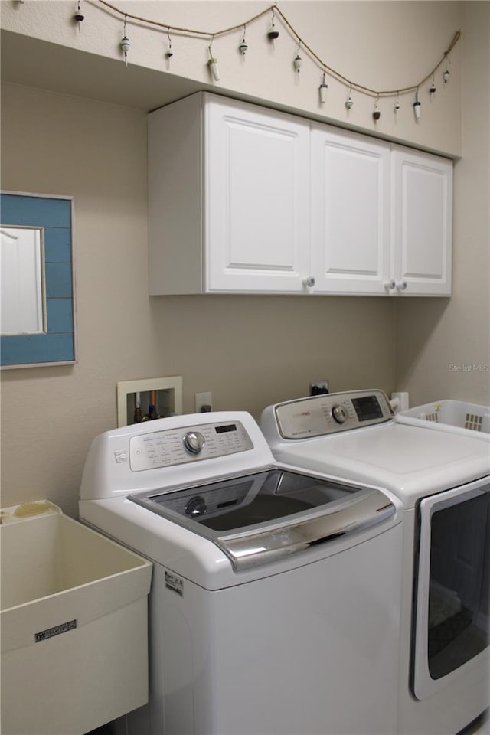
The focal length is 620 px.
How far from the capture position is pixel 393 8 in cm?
229

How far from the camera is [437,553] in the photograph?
5.94 ft

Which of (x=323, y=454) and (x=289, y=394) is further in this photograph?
(x=289, y=394)

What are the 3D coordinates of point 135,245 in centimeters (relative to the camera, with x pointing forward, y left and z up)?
(202, 36, 40)

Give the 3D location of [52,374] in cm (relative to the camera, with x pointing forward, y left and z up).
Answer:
(185, 58, -2)

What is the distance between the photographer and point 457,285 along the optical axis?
2.69 m

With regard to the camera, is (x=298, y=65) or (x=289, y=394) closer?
(x=298, y=65)

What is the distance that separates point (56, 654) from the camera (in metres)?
1.29

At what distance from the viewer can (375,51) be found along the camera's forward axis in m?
2.22

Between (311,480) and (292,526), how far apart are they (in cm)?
39

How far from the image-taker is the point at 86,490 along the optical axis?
5.56ft

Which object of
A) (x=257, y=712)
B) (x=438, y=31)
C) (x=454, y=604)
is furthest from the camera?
(x=438, y=31)

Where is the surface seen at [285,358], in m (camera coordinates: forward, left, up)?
(2.50, -0.16, 0.04)

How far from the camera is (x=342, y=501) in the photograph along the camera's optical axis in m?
1.58

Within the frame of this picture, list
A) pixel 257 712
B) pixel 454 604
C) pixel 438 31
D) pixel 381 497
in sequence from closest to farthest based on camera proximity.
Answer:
pixel 257 712 < pixel 381 497 < pixel 454 604 < pixel 438 31

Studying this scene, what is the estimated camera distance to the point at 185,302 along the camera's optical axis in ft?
7.10

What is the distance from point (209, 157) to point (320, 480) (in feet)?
3.23

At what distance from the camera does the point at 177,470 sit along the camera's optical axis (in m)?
1.76

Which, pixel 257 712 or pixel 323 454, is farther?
pixel 323 454

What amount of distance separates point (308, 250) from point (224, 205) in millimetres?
368

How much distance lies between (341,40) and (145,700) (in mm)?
2075

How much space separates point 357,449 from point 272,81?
1182mm

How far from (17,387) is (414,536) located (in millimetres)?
1197
